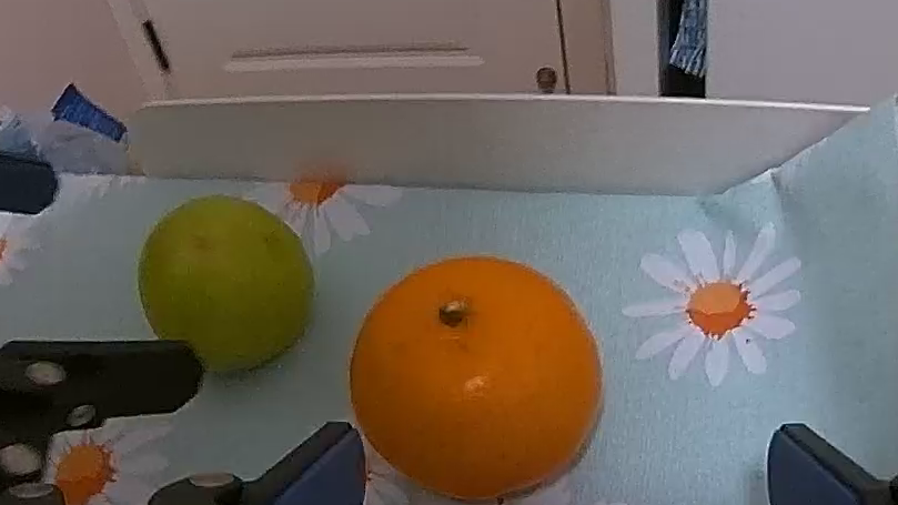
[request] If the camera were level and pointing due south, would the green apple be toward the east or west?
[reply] east
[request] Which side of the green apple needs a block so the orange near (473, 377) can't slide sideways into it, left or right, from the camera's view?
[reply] right
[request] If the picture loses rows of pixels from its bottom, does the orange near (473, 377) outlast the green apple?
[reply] no
